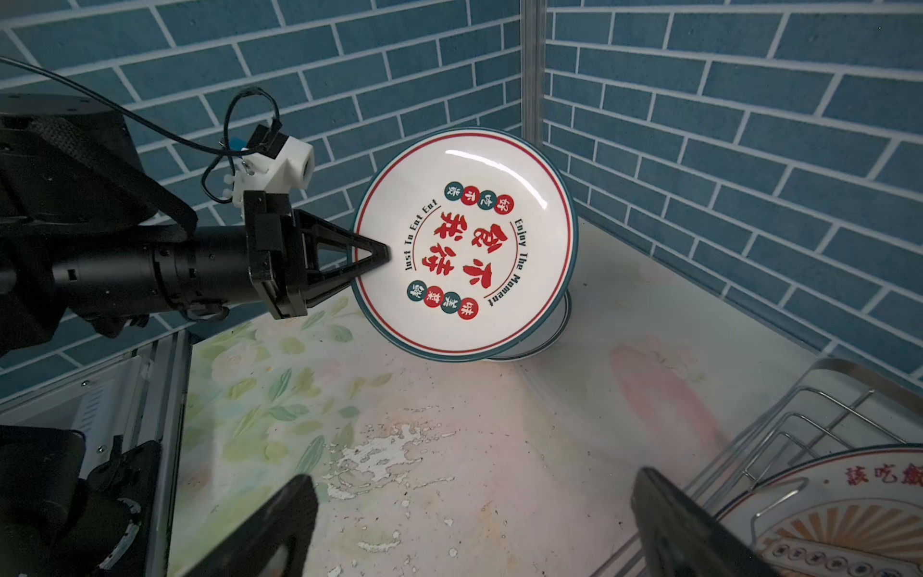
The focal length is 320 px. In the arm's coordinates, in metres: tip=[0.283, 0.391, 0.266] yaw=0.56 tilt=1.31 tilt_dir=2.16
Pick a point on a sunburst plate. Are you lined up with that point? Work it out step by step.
Sunburst plate: at (823, 524)
Spot straight below the gripper: below the image
Gap right in the image ≈ 0.228 m
Gap up in the image ≈ 0.032 m
Image right, in the arm's axes = (cos(yaw), sin(yaw)) = (cos(0.56), sin(0.56)) = (0.847, 0.531)
Image up, in the arm's axes = (-sin(yaw), cos(yaw)) = (-0.531, 0.847)
Move = gap right · image right + gap up · image up = 0.228 · (0.847, 0.531) + 0.032 · (-0.531, 0.847) = (0.176, 0.148) m
Goal = tip + move = (0.283, 0.391) + (0.176, 0.148) = (0.459, 0.539) m
Length of the move = √(0.176² + 0.148²) = 0.230 m
Lined up (within 0.02 m)? 0.230 ≥ 0.02, so no
